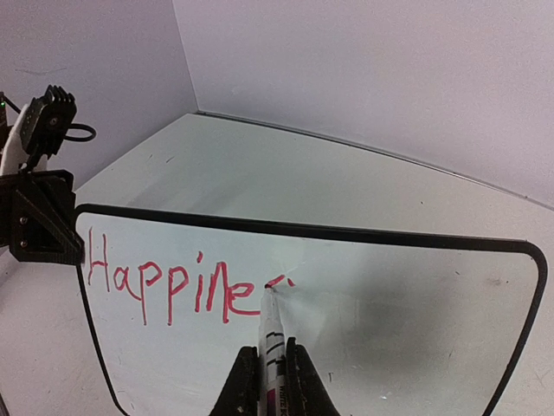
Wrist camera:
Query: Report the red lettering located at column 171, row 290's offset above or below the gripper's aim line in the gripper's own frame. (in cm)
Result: down by 2.9 cm
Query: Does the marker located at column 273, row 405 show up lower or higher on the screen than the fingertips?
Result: lower
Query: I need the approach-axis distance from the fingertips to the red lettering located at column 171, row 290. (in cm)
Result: approximately 6.5 cm
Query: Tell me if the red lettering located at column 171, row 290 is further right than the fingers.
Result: no
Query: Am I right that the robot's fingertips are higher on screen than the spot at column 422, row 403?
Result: yes
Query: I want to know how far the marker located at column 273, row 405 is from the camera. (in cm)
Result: approximately 6.2 cm
